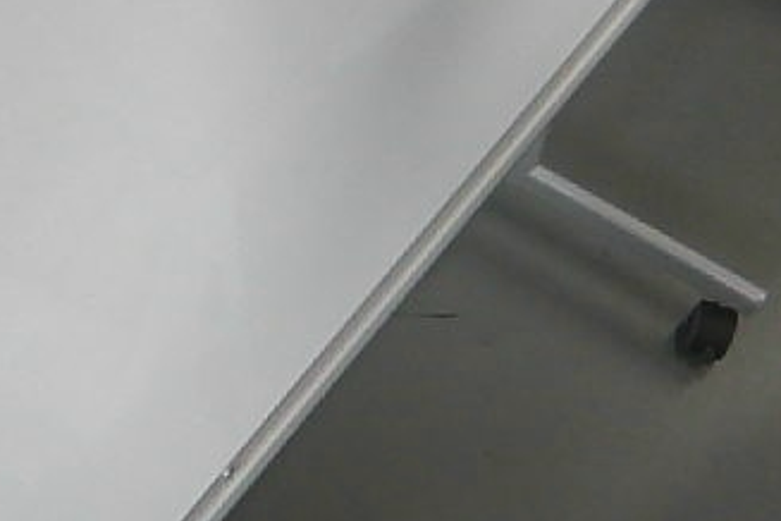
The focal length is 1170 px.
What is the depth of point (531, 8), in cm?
55.8
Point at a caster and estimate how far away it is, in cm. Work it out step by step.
Position in the image: (703, 338)
Opposite edges: (690, 362), (719, 305)
Size in pixels = √((719 − 690)² + (362 − 305)²) = 64 px
Actual size ≈ 6.9 cm
Distance = focal length × actual size ÷ size in pixels = 1170 × 6.9 ÷ 64 = 126.1 cm
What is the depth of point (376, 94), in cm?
50.3
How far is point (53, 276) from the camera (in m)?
0.421
